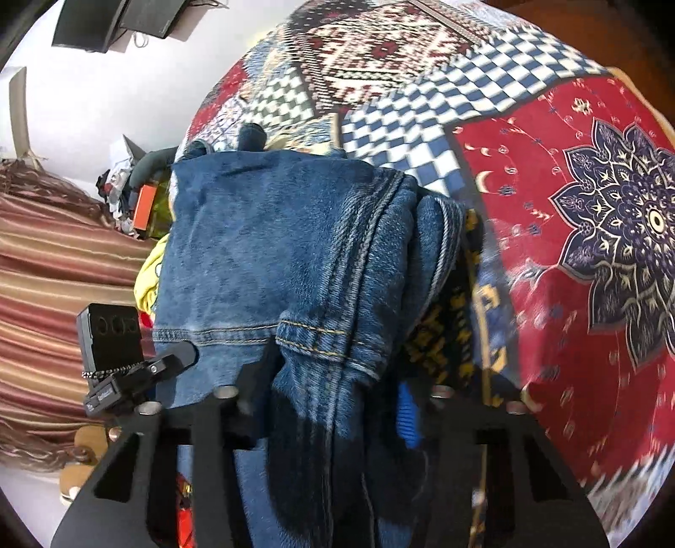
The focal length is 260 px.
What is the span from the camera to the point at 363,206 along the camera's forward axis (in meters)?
0.096

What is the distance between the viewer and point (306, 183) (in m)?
0.113

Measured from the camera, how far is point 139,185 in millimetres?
1153

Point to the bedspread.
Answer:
(570, 236)

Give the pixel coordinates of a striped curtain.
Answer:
(55, 270)

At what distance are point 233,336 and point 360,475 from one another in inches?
3.32

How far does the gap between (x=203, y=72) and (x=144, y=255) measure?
4.133 ft

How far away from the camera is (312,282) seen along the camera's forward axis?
94 mm

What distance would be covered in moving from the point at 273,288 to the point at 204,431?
67mm

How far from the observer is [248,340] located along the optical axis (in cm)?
11.3

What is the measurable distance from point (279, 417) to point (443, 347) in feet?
0.271

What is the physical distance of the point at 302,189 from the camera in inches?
4.47

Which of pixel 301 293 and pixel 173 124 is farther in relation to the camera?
pixel 173 124

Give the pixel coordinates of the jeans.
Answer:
(270, 249)

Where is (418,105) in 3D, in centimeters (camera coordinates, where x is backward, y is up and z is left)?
(-16.6, 14.0, -7.1)

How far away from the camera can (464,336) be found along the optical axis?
11.0 cm

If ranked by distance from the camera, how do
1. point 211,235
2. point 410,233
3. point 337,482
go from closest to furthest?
point 337,482 < point 410,233 < point 211,235

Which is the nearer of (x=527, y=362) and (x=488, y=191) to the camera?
(x=527, y=362)

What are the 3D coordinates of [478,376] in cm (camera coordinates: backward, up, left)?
(-10.1, -4.6, -7.0)

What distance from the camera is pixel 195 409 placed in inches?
2.58
